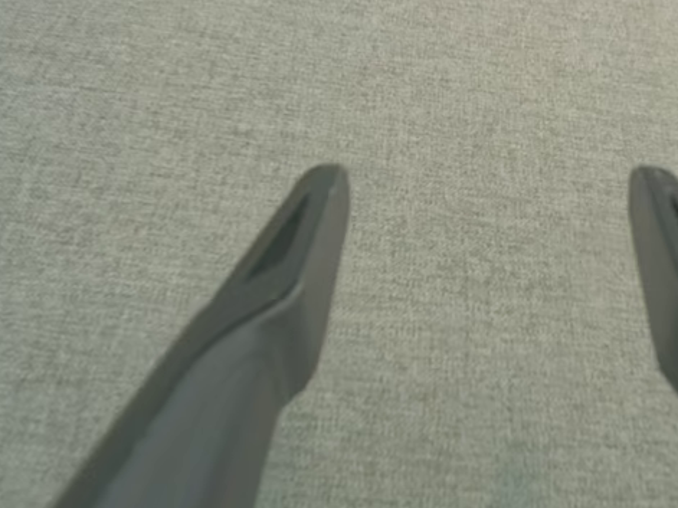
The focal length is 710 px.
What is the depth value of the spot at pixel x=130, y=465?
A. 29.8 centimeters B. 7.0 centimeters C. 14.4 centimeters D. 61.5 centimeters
B.
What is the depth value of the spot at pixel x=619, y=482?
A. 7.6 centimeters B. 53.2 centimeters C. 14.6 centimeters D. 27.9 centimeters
C.
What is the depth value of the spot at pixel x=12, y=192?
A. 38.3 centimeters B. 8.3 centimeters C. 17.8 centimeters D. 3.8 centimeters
C.
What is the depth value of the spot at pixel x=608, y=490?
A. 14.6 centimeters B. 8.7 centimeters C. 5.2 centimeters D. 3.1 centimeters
A.
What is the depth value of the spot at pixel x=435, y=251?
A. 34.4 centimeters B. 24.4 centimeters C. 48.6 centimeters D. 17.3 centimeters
D.
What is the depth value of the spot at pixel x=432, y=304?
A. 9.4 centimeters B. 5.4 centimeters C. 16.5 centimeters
C.
